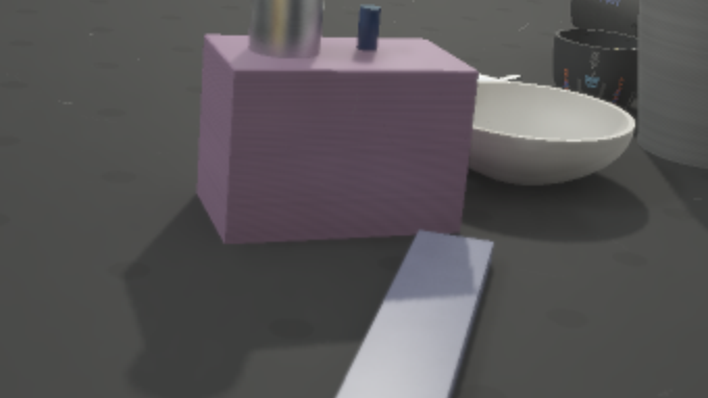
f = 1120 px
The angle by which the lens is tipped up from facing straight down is 70°.
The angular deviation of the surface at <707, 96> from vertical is 9°.
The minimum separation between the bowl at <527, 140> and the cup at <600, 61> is 64 mm.
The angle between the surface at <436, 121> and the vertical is 0°.
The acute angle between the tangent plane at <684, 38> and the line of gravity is 9°.
